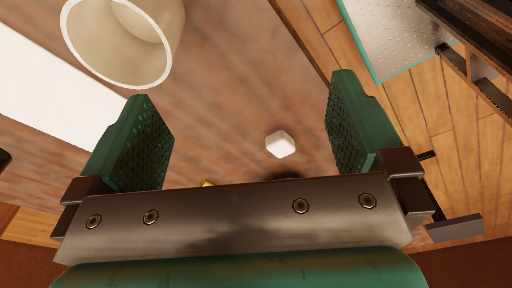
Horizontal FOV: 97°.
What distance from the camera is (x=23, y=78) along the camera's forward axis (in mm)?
320

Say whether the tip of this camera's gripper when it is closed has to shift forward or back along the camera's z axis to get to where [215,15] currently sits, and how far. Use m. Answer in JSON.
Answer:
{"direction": "forward", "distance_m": 0.140}

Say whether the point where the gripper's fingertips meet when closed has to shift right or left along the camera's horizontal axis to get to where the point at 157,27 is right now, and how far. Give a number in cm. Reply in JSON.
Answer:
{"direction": "left", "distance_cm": 7.4}

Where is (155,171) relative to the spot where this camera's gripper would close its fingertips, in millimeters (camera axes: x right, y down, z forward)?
(-45, 34, -10)

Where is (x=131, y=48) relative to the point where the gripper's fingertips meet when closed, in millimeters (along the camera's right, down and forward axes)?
(-138, -92, 135)

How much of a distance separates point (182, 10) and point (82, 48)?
0.107m

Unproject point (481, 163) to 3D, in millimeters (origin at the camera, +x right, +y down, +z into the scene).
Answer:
(1935, 167, 1947)

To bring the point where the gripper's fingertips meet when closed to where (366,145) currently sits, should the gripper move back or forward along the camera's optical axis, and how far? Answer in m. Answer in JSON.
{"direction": "back", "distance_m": 0.049}

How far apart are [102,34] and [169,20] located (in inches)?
3.32

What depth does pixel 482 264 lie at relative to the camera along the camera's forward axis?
3684mm

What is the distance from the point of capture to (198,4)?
0.260 metres

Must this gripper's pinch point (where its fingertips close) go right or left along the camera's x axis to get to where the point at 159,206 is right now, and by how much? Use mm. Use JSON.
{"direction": "left", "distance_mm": 21}

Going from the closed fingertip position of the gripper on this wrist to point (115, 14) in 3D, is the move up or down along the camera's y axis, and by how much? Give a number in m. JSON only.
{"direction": "up", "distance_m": 0.129}

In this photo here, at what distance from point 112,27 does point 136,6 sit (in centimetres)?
10.4

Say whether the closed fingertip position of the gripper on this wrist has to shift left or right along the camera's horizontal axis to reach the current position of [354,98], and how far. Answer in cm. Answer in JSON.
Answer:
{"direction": "right", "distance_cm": 4.9}

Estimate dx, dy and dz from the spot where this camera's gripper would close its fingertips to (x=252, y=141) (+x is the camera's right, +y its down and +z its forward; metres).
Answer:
(0.001, 0.015, 0.321)

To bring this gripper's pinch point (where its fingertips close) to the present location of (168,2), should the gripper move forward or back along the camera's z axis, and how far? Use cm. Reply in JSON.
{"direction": "forward", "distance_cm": 8.9}

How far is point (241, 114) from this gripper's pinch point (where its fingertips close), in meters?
0.267

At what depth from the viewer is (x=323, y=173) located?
552mm

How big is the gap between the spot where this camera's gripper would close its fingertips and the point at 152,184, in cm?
6.2
